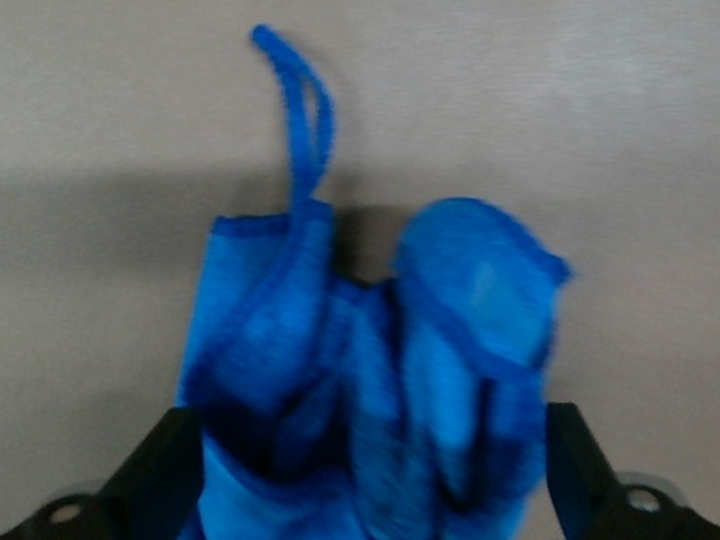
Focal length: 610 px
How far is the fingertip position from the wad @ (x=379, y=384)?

I estimate 28 millimetres.

